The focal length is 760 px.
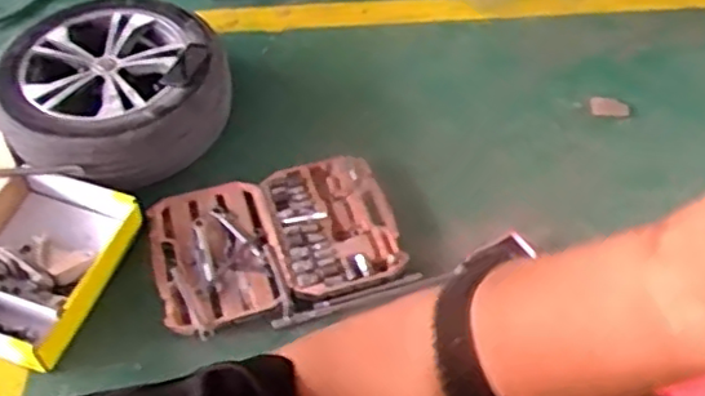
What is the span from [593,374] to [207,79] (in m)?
1.68

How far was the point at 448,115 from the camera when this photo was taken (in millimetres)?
2096

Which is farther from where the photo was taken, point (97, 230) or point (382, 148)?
point (382, 148)

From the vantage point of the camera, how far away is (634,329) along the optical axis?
235 mm

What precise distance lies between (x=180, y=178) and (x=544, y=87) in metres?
1.00

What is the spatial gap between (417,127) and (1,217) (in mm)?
1070

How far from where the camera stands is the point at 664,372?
0.23m

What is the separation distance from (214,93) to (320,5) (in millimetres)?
556

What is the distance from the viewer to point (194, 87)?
71.80 inches

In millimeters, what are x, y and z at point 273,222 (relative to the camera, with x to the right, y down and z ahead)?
(-186, 57, 1783)

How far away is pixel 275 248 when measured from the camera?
68.26 inches

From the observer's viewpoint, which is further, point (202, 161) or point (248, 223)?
point (202, 161)

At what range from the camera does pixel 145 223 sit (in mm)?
1695

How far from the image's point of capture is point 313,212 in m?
1.77

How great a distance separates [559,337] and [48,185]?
1636 mm

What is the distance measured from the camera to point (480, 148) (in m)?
2.08

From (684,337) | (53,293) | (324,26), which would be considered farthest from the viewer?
(324,26)

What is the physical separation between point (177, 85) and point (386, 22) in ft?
2.24

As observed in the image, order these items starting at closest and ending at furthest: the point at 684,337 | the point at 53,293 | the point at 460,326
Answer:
the point at 684,337
the point at 460,326
the point at 53,293

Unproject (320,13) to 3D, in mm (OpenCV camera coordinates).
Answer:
(-92, -536, 2196)

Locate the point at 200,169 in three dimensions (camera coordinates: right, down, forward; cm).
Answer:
(-38.8, -7.3, 194.5)

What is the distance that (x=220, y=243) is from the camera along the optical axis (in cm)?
174.6
